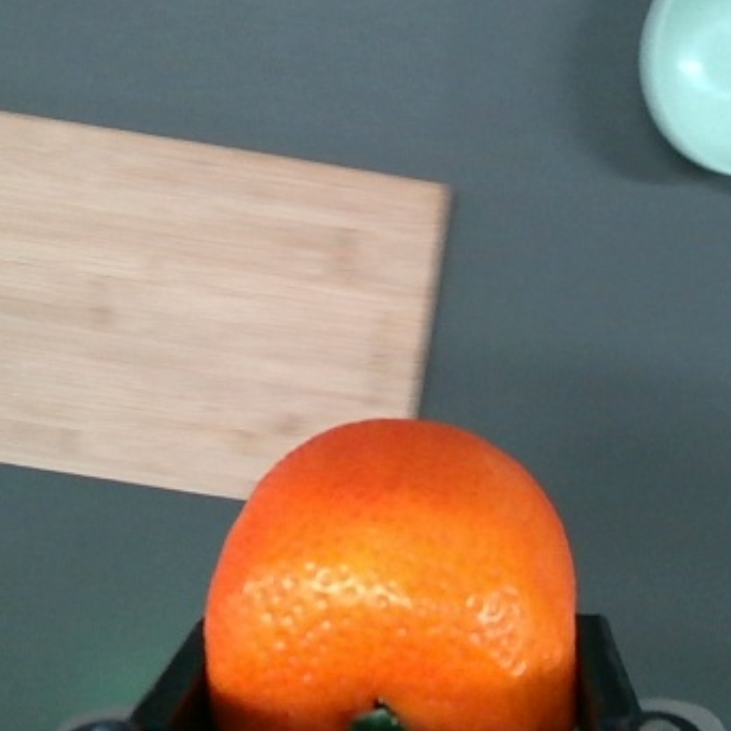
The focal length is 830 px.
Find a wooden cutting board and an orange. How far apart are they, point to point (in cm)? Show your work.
Wooden cutting board: pixel (152, 313), depth ≈ 54.4 cm
Orange: pixel (394, 593), depth ≈ 12.4 cm
Difference in the image plane ≈ 20.4 cm
Depth difference = 54.4 - 12.4 = 42.0 cm
Straight-line distance = sqrt(difference in the image plane^2 + depth difference^2) = sqrt(20.4^2 + 42.0^2) = 46.7 cm
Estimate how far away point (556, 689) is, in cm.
13.2
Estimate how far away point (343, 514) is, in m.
0.132
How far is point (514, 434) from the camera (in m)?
0.583
